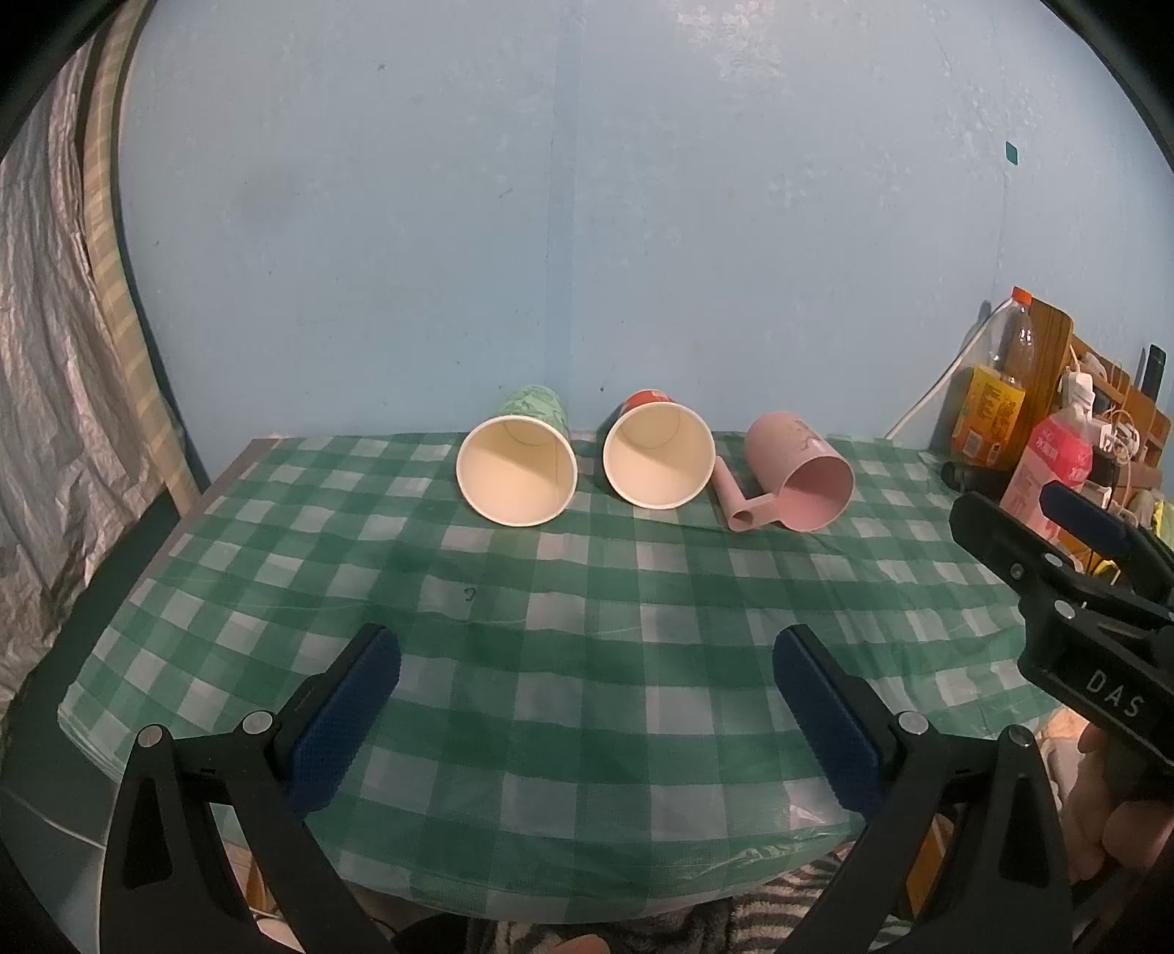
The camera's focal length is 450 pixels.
**Question:** Not the length, the width: how wide is the orange paper cup at [658, 452] in centimetres?
**Answer:** 8.9 cm

**Question:** Identify the one closer to the camera: the green-and-white checked cloth or the green paper cup at [515, 465].
**Answer:** the green-and-white checked cloth

**Question:** How far is the green-and-white checked cloth at [585, 743] away from the green paper cup at [515, 465] in centimetres?
**Answer:** 24.4 cm

